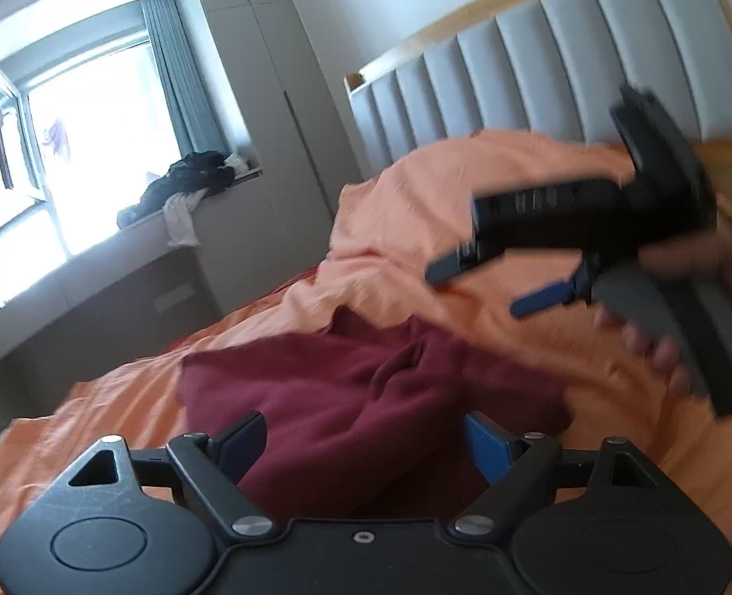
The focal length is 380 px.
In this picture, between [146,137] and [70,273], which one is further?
[146,137]

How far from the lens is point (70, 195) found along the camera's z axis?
1.800m

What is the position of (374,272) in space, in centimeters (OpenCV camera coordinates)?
(1.1, -3.2, 50.0)

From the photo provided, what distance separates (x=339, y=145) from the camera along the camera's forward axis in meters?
2.008

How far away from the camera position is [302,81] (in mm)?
1851

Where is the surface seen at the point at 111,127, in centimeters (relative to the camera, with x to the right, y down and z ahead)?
(-164.8, -115.4, 189.2)

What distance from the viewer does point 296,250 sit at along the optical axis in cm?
193.4

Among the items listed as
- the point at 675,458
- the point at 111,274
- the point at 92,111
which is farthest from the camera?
the point at 92,111

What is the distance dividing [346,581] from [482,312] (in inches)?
13.80

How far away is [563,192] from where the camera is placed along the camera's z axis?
164mm

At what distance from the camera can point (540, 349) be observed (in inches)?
12.02

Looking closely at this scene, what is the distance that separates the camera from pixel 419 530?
0.189ft

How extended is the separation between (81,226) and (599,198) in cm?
256.6

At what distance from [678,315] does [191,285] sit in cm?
231.3

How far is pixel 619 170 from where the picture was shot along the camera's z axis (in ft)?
1.525

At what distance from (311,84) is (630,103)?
2.085m

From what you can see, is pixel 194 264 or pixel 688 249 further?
pixel 194 264

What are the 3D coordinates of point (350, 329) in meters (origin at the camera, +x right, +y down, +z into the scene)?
(-0.016, 0.032, 0.387)

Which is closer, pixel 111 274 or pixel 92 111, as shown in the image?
pixel 111 274

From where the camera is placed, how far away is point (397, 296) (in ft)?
1.424

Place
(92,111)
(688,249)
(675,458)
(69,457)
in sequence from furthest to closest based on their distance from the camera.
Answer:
(92,111) → (69,457) → (675,458) → (688,249)

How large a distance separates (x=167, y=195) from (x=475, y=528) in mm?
1876

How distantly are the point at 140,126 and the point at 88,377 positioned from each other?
5.258 ft
